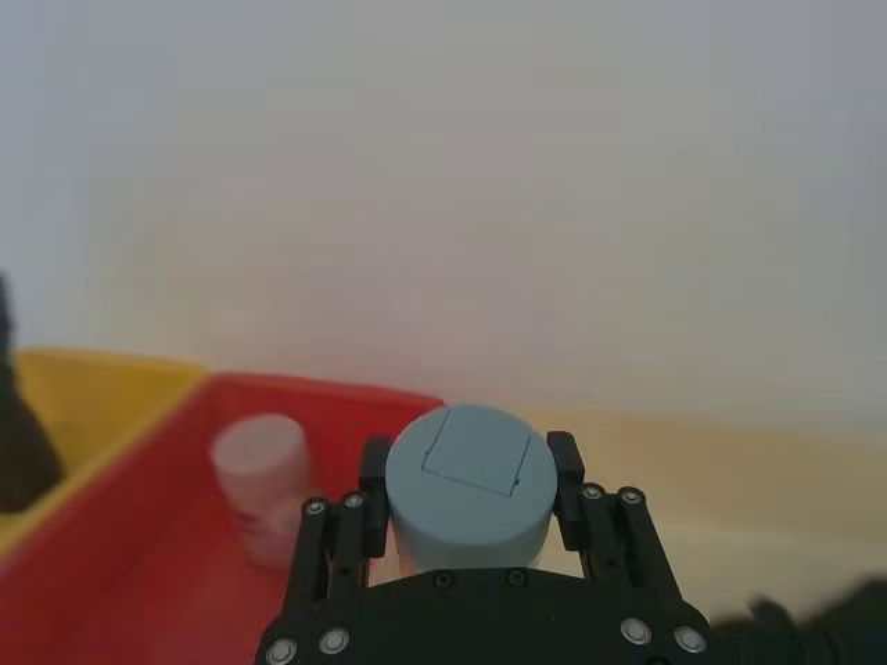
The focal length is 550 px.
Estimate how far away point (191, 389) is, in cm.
41.8
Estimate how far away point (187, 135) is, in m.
0.44
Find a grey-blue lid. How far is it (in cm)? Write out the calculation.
Pixel: (469, 471)
Edge pixels: (387, 488), (556, 483)
Size in the image = √((556 - 387)² + (488 - 483)²) = 169 px
Physical size ≈ 4.6 cm
Distance from the camera = focal length · physical size / size in the image = 550 · 4.6 / 169 = 15.0 cm
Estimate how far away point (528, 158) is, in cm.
35.6
